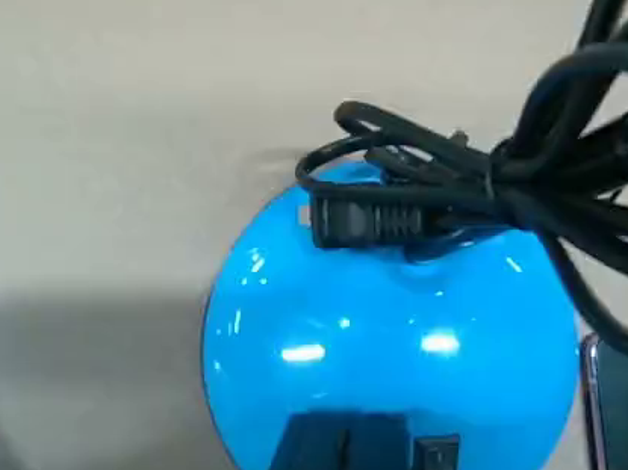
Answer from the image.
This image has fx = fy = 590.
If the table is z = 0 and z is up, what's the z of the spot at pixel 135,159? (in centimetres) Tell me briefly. Relative to the table, the height of the spot at pixel 135,159 is 0.0 cm.
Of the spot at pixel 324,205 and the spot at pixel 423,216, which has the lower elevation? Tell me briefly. The one that's lower is the spot at pixel 324,205.
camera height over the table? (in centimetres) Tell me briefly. The camera is 21.1 cm above the table.
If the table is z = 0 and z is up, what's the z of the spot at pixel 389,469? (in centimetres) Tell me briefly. The spot at pixel 389,469 is 9.2 cm above the table.
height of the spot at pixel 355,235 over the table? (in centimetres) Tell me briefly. The spot at pixel 355,235 is 5.5 cm above the table.
